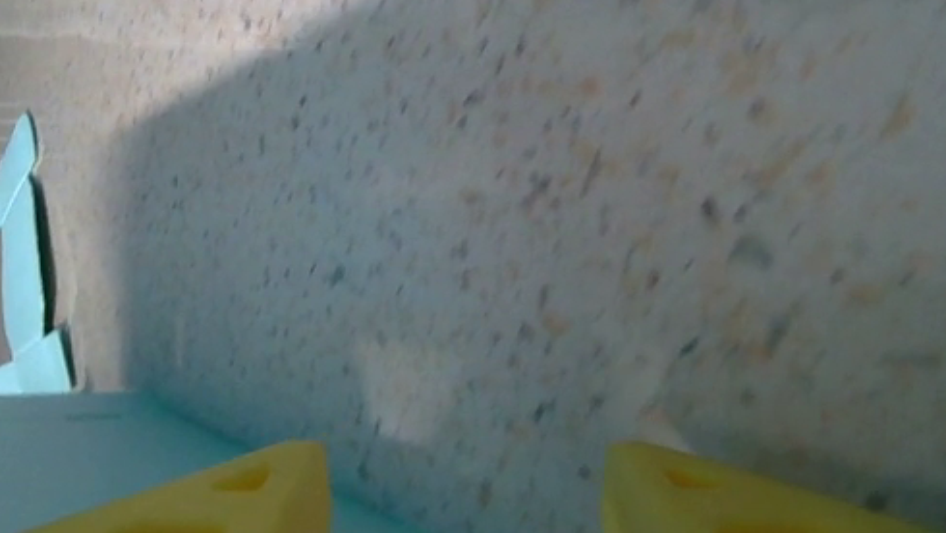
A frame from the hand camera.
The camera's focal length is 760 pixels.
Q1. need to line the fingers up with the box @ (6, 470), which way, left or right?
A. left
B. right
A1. A.

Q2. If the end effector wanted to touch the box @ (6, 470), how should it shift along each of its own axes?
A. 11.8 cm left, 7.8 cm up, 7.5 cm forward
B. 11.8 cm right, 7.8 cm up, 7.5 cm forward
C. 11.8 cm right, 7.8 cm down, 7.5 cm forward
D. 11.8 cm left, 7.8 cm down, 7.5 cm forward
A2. D.

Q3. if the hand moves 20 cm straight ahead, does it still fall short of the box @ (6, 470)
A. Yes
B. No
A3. B.

